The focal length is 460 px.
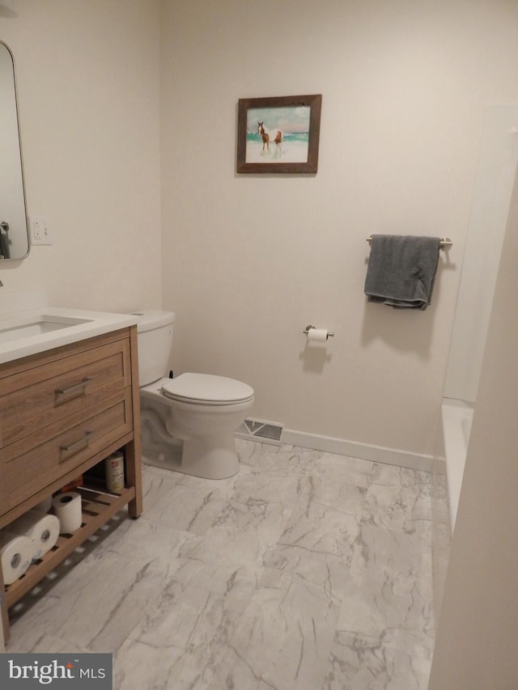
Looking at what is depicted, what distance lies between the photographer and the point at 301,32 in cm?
229

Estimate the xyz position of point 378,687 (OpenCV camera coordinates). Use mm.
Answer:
(335, 961, 1300)

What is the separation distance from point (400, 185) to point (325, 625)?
1921 mm

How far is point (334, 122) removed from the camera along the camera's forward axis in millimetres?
2320

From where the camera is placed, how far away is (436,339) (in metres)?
2.36

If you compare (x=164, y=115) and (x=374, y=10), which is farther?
(x=164, y=115)

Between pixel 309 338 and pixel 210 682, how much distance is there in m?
1.64

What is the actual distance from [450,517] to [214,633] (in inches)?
32.9

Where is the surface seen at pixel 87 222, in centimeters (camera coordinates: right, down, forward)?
(-81, -57, 218)

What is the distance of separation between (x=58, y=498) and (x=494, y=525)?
5.02 ft

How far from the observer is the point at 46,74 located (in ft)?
6.08

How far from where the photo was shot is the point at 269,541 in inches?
74.6

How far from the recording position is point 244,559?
1.79 m

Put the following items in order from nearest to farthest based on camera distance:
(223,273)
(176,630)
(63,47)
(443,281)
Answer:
1. (176,630)
2. (63,47)
3. (443,281)
4. (223,273)

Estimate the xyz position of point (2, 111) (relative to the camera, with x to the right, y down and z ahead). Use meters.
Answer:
(-0.93, -0.85, 1.69)

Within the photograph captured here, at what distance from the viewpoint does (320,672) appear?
134 centimetres

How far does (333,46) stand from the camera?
2.25 meters

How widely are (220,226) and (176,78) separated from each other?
832 mm

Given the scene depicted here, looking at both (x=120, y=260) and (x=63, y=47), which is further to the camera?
(x=120, y=260)

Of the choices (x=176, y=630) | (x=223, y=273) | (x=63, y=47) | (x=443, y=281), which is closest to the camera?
(x=176, y=630)

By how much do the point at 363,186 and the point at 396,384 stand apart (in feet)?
3.43

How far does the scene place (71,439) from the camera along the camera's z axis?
1554mm
